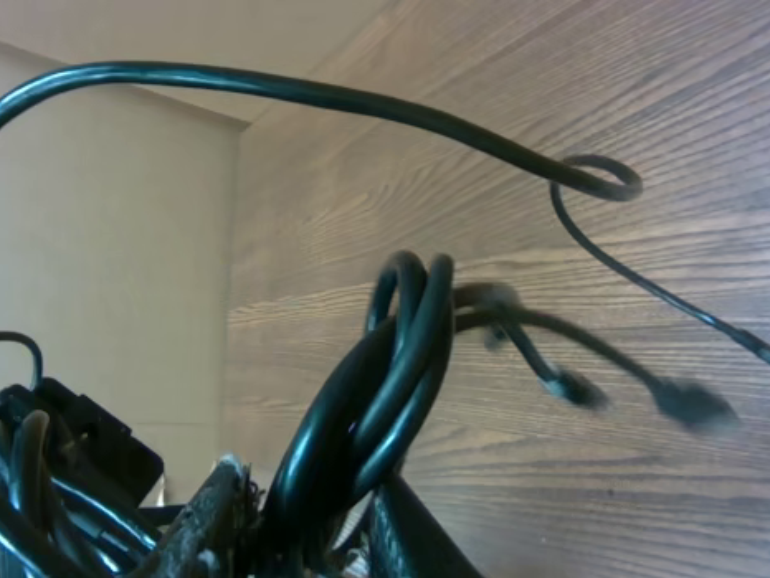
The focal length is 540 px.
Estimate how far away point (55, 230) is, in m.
0.949
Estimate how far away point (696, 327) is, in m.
0.358
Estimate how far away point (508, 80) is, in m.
0.523
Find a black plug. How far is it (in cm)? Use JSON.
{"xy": [686, 403], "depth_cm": 35.8}
